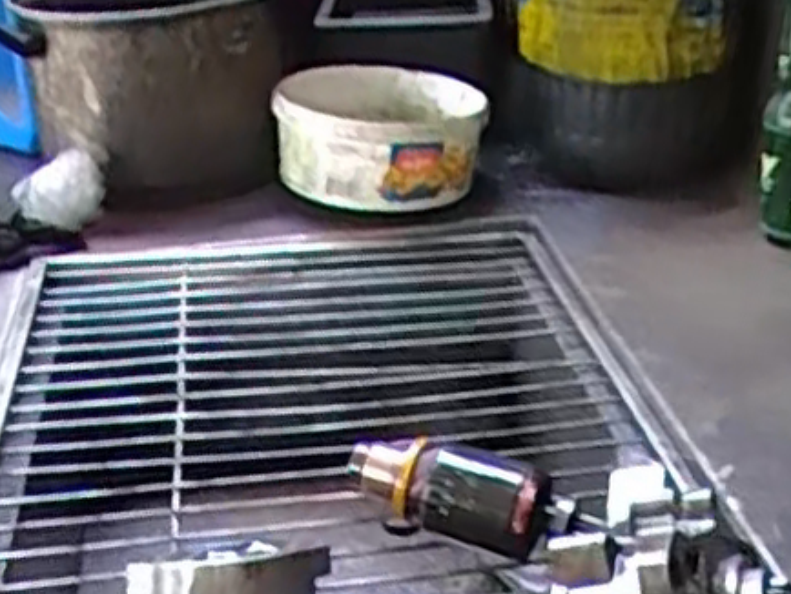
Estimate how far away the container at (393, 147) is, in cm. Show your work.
Edge pixels: (270, 108), (491, 109)
True size: about 21.0 cm
Apparent size = sqrt((491 - 270)^2 + (109 - 108)^2) = 221 px
Focal length: about 1170 px
Depth = focal length * true size / apparent size = 1170 * 21.0 / 221 = 111.2 cm
